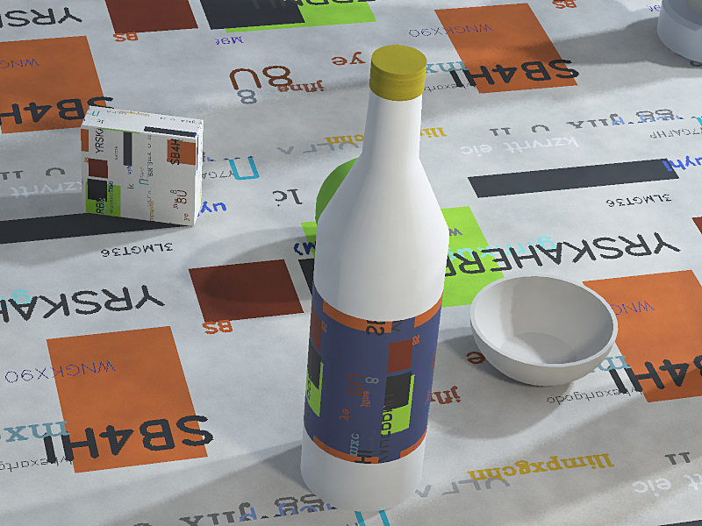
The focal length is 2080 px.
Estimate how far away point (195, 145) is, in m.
1.451
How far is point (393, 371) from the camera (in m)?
1.207
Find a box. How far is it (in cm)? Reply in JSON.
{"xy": [141, 166], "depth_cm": 146.7}
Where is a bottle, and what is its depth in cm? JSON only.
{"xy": [376, 306], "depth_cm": 117.6}
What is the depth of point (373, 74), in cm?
112.0
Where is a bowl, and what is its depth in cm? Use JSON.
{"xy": [542, 328], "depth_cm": 141.8}
